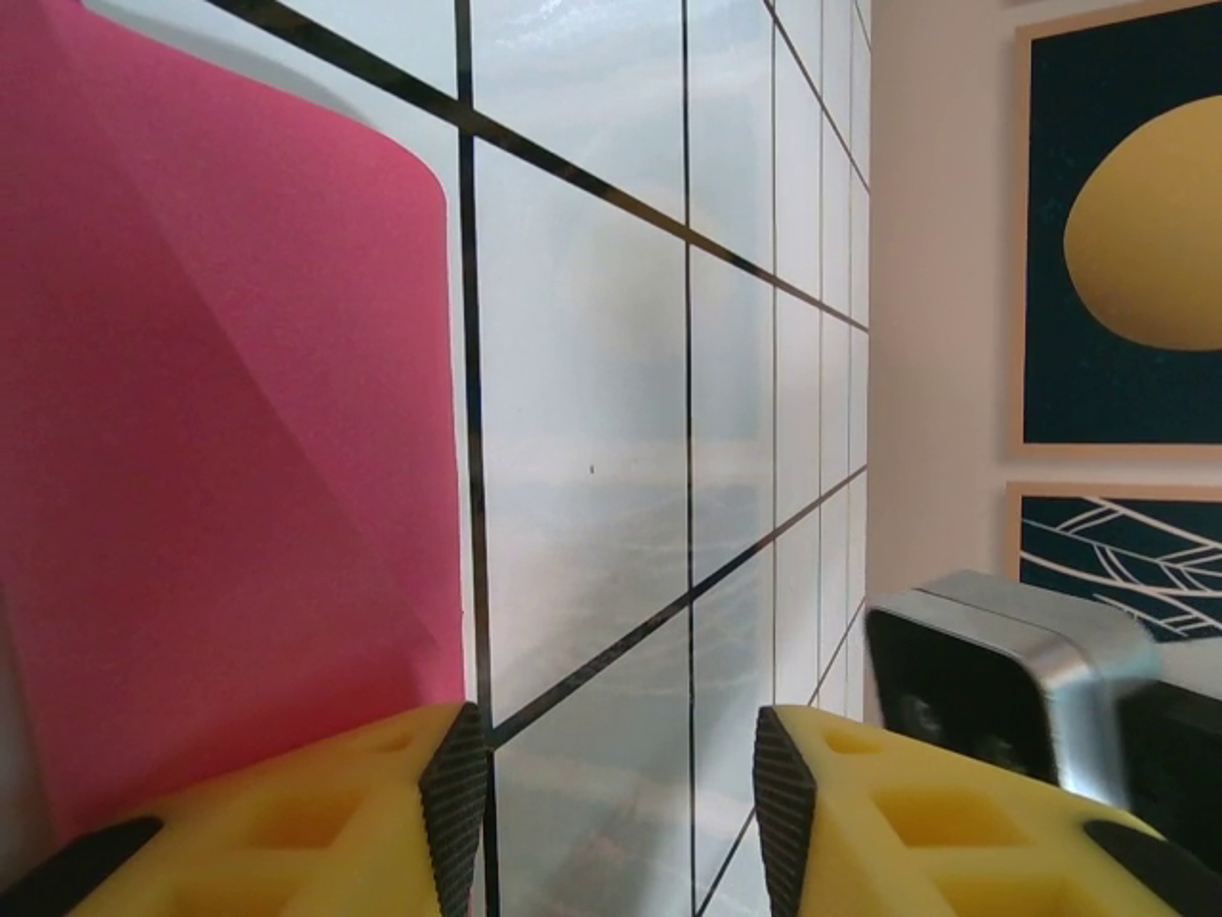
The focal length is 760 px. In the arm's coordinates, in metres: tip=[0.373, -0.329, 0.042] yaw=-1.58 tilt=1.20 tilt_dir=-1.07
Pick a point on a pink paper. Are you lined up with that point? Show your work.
Pink paper: at (231, 478)
Spot straight below the gripper: (412, 704)
Gap right in the image ≈ -0.029 m
Gap up in the image ≈ 0.032 m
Image right, in the arm's axes = (cos(yaw), sin(yaw)) = (cos(-1.58), sin(-1.58)) = (-0.009, -1.000)
Image up, in the arm's axes = (-sin(yaw), cos(yaw)) = (1.000, -0.009)
Move = gap right × image right + gap up × image up = -0.029 × (-0.009, -1.000) + 0.032 × (1.000, -0.009) = (0.032, 0.029) m
Target = tip + move = (0.373, -0.329) + (0.032, 0.029) = (0.405, -0.300) m
Length of the move = √(0.032² + 0.029²) = 0.043 m
Lined up (within 0.02 m)? 0.043 ≥ 0.02, so no
